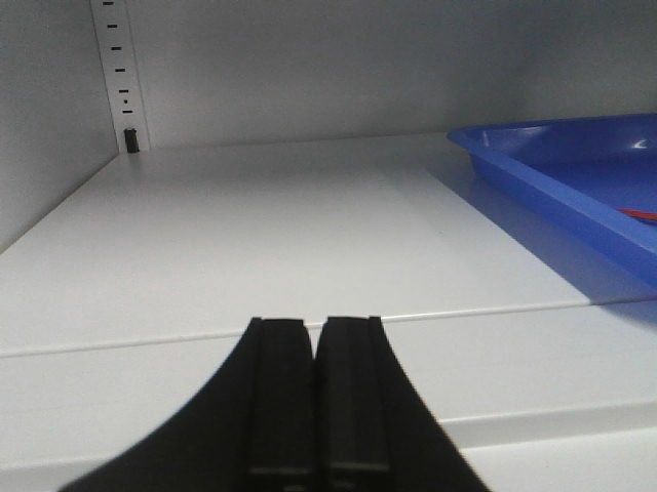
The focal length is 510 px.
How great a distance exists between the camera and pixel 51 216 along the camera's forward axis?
0.34 m

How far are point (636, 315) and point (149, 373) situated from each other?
0.612ft

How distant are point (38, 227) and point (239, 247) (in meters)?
0.14

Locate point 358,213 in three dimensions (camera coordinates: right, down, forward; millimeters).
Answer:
(26, -6, 320)

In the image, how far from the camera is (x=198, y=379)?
0.18 m

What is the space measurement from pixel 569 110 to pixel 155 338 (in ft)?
1.69

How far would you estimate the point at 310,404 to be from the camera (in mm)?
82

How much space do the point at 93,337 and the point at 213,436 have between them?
154mm

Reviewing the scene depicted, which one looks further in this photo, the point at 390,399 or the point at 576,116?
the point at 576,116

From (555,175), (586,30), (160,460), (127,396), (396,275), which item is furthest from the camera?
(586,30)

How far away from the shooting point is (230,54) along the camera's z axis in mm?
494

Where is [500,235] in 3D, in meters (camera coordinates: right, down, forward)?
(0.099, 0.007, 0.276)

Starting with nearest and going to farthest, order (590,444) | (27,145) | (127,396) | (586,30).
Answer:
(590,444) < (127,396) < (27,145) < (586,30)

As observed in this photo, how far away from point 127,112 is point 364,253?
13.34 inches

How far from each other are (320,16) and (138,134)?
8.43 inches

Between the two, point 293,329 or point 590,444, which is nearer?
point 293,329

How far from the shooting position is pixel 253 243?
0.29 m

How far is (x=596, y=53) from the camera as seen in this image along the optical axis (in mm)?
535

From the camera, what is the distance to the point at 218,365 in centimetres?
18.6

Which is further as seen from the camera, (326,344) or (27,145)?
(27,145)

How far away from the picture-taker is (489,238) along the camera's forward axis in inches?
10.78

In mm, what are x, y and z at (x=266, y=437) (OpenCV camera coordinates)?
(-7, 31, 74)

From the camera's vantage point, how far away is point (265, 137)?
0.53 meters
